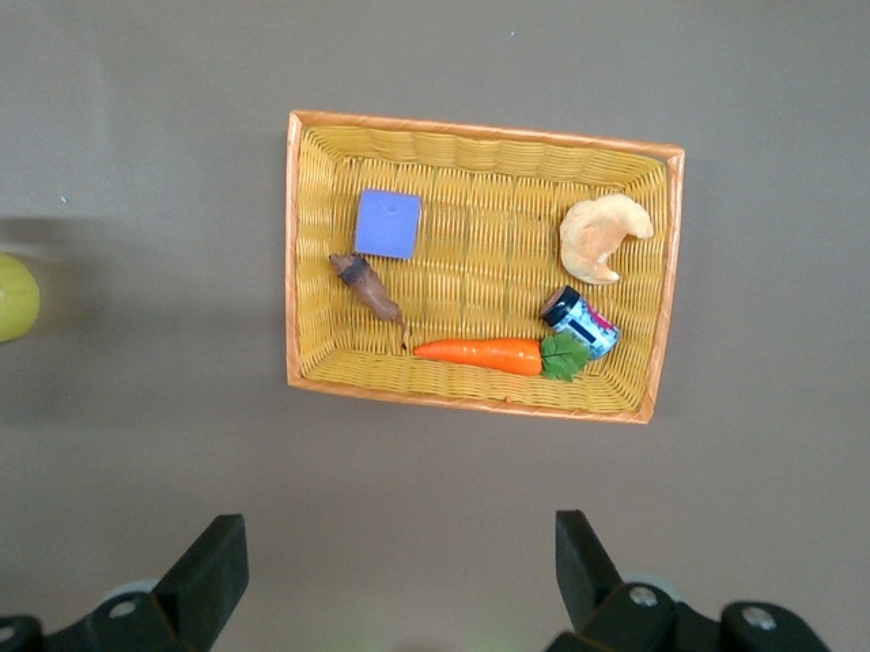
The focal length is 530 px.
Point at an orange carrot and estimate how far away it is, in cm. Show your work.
Location: (506, 353)
Endpoints: (420, 357), (541, 357)
Size in the image = 541 − 420 = 121 px
True size ≈ 13.5 cm
Distance = focal length × true size ÷ size in the image = 530 × 13.5 ÷ 121 = 59.1 cm
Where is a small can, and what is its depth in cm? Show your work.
Location: (566, 311)
Endpoints: (551, 298), (609, 349)
Size in the image = √((609 − 551)² + (349 − 298)²) = 77 px
True size ≈ 8.3 cm
Distance = focal length × true size ÷ size in the image = 530 × 8.3 ÷ 77 = 57.1 cm
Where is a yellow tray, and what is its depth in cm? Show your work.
Location: (496, 189)
Endpoints: (287, 251), (673, 285)
Size in the image = √((673 − 287)² + (285 − 251)²) = 387 px
True size ≈ 39.2 cm
Distance = focal length × true size ÷ size in the image = 530 × 39.2 ÷ 387 = 53.7 cm
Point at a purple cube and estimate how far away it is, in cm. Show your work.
Location: (388, 218)
Endpoints: (383, 254), (392, 193)
Size in the image = √((392 − 383)² + (254 − 193)²) = 62 px
True size ≈ 6.2 cm
Distance = focal length × true size ÷ size in the image = 530 × 6.2 ÷ 62 = 53.0 cm
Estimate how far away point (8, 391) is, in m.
0.63
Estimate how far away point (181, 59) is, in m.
0.57
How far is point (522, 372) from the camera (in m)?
0.58
